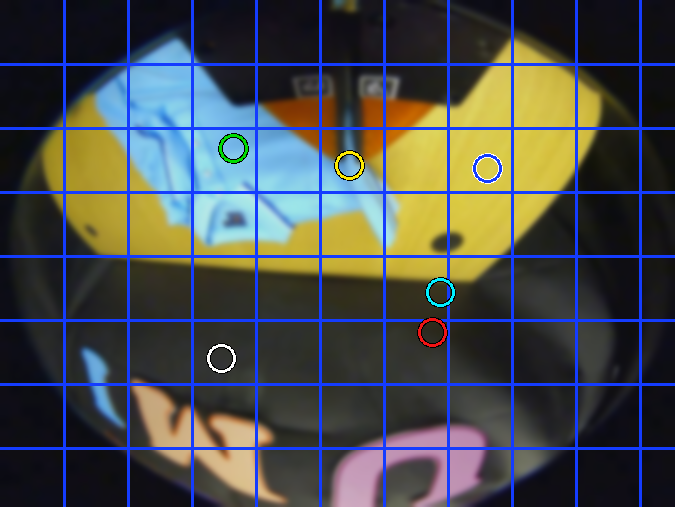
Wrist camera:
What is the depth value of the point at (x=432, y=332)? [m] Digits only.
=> 0.335
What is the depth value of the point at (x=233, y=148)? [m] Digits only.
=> 0.195
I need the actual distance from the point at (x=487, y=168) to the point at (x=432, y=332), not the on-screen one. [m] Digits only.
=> 0.295
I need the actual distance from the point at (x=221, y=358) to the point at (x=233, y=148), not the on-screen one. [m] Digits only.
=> 0.345
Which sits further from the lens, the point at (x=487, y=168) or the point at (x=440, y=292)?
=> point at (x=440, y=292)
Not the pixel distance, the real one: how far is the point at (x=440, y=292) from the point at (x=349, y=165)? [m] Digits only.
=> 0.343
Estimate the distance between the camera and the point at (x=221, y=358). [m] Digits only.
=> 0.296
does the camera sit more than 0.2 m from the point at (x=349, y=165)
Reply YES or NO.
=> NO.
